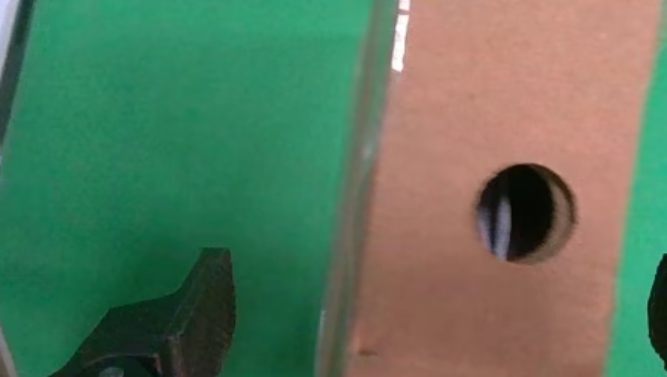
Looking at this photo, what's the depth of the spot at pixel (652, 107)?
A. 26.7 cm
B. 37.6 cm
B
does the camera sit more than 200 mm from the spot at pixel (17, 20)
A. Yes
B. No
A
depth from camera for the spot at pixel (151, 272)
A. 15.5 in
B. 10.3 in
A
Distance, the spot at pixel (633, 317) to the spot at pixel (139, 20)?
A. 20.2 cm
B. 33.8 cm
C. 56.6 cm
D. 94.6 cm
B
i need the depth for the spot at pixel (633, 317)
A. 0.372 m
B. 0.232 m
A
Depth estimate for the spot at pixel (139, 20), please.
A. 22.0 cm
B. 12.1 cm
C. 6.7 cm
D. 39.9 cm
D
